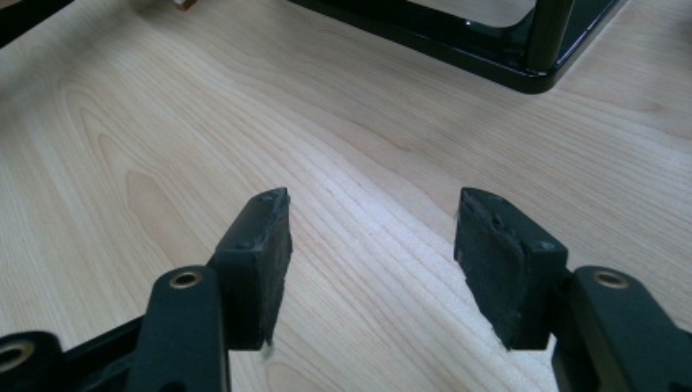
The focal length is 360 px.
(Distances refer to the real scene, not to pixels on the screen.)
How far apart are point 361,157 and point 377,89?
0.181ft

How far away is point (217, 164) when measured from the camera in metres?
0.232

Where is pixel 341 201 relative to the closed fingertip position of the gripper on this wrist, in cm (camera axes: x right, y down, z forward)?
(-1.1, -0.3, 8.4)

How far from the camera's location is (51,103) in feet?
1.043

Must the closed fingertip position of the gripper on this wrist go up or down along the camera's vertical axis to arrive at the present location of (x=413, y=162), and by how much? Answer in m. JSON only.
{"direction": "up", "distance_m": 0.025}

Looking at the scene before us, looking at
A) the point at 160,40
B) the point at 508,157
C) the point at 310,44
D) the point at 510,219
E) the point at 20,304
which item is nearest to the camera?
the point at 510,219

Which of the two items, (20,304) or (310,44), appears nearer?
(20,304)

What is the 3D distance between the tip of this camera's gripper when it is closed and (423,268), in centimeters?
6.8

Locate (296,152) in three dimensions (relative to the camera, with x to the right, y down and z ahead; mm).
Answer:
(-30, -27, 221)

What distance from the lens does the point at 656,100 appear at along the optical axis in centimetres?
18.3

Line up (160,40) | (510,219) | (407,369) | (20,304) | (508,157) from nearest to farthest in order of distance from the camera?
(510,219)
(407,369)
(508,157)
(20,304)
(160,40)

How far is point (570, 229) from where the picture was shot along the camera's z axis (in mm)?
161

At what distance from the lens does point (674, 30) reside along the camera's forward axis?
0.202 metres

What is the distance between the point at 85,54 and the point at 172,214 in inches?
9.82

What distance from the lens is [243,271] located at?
0.069 meters

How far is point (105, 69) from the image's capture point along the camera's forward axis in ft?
1.070

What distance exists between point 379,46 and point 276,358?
8.31 inches

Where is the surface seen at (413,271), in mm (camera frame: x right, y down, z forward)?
(32, 36, 167)

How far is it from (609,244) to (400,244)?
91 mm

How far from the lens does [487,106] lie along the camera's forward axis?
0.674 ft

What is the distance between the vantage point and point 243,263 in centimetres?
6.9

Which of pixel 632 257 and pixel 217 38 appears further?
pixel 217 38

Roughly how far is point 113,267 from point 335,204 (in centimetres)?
13.9

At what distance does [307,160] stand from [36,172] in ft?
0.734

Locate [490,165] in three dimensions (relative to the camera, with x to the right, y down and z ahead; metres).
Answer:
(0.076, -0.016, 0.186)

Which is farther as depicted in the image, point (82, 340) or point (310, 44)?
point (310, 44)

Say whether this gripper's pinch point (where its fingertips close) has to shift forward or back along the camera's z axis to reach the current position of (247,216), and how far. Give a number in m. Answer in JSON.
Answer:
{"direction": "back", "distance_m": 0.029}
